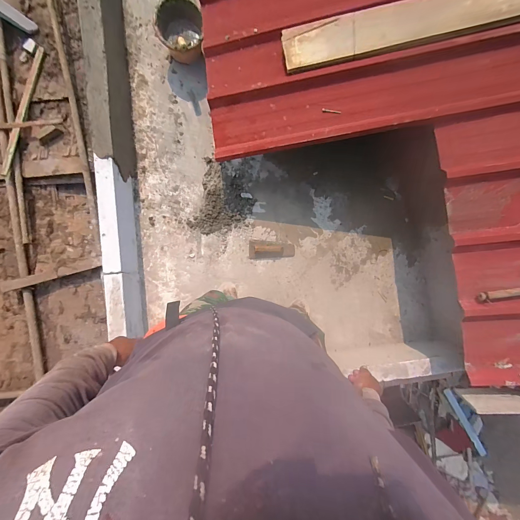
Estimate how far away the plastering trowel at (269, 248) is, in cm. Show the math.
Edge pixels: (248, 250), (295, 250)
Actual size ≈ 23.8 cm
Size in the image = 295 - 248 = 47 px
Focal length ≈ 270 px
Depth = focal length * actual size / size in the image = 270 * 23.8 / 47 = 136.7 cm
